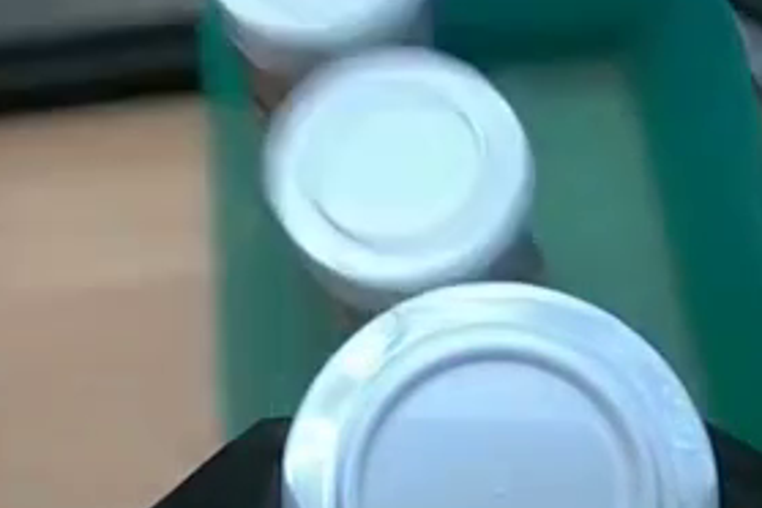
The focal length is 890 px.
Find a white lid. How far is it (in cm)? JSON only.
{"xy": [501, 476], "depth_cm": 8.7}
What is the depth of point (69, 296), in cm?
26.5
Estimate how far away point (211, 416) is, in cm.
24.9
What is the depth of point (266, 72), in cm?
17.3
